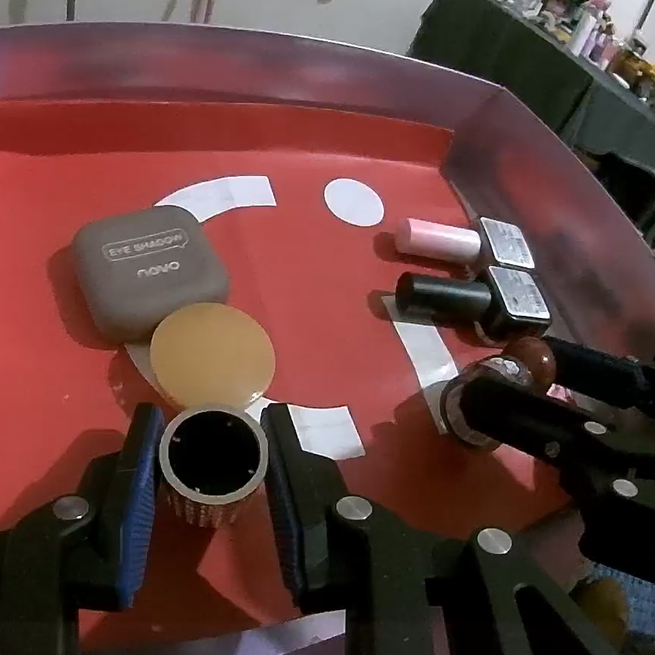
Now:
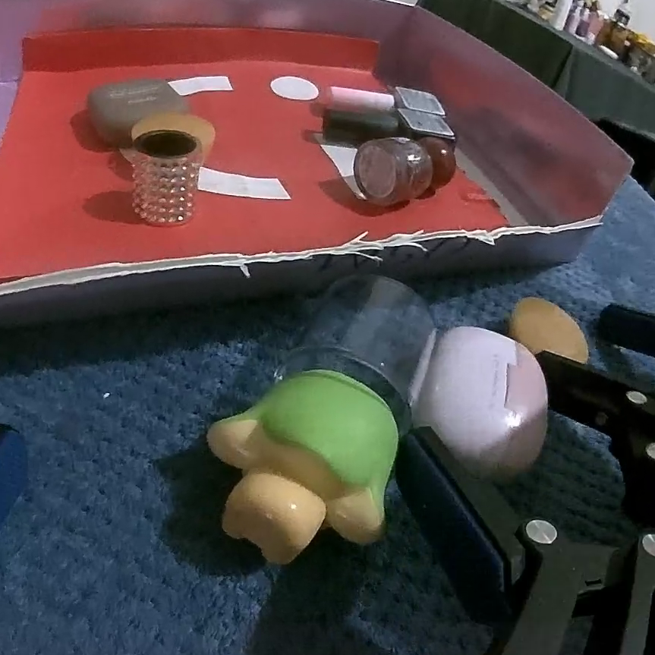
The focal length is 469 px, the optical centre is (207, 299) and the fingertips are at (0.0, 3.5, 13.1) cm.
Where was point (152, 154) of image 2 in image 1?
[191, 486]
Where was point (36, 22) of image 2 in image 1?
out of view
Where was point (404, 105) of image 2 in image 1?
[493, 257]
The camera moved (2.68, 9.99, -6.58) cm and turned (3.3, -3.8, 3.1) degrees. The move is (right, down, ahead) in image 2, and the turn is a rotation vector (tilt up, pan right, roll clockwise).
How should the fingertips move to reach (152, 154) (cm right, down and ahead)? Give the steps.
Same point in image 1: (191, 486)
Lens distortion: small
With the camera's turn undone = (191, 486) rotated by (-3.3, 3.8, -3.1) degrees = (233, 518)
Parallax in y = 518 - 154 = 364 px
Pixels from centre = 518 - 299 = 219 px
Depth = (focal length · move down - pixels from centre · move ahead) / parallax = (469 · 9.99 - 219 · (-6.58)) / 364 = (4685.31 - (-1441.02)) / 364 = 6126.33 / 364 = 16.8 cm
Right of the camera ≈ -2.0 cm
Down from the camera ≈ -5.4 cm
Offset = (right, down, depth) - fingertips = (-2.0, -5.4, 16.8) - (0.0, 3.5, 13.1) = (-2.0, -8.9, 3.7) cm
Between the fingers? no
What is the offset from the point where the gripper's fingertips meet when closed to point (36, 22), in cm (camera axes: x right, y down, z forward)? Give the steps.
Same point in image 1: out of view, so can't triangulate
Estimated depth ≈ 24.8 cm
Right of the camera ≈ -11.0 cm
Down from the camera ≈ -17.7 cm
Offset = (right, down, depth) - fingertips = (-11.0, -17.7, 24.8) - (0.0, 3.5, 13.1) = (-11.0, -21.2, 11.7) cm
Between the fingers? no
